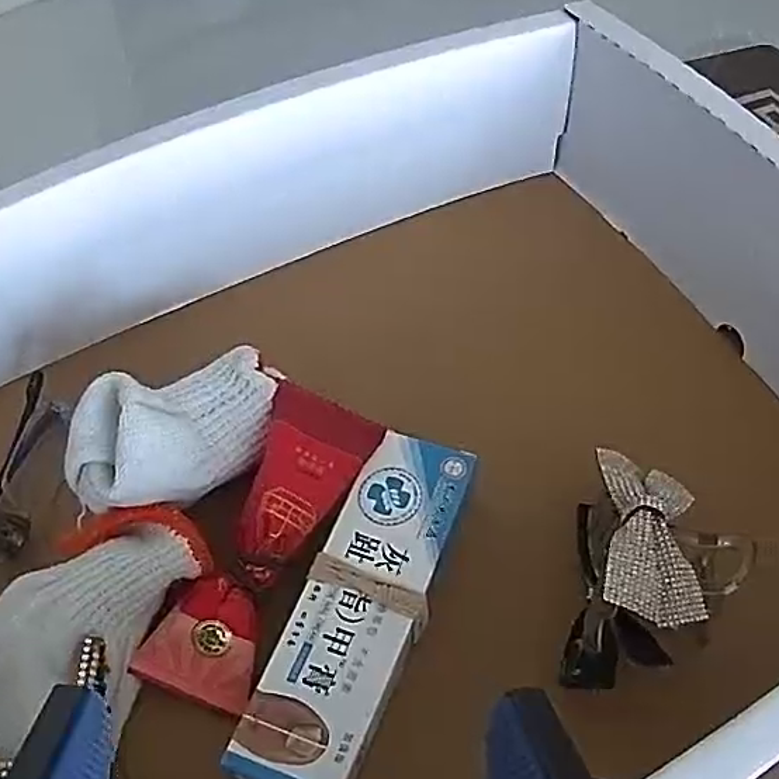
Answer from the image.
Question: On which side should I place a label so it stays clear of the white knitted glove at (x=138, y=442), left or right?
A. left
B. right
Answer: B. right

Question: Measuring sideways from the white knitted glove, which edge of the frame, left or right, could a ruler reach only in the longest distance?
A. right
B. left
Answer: A. right

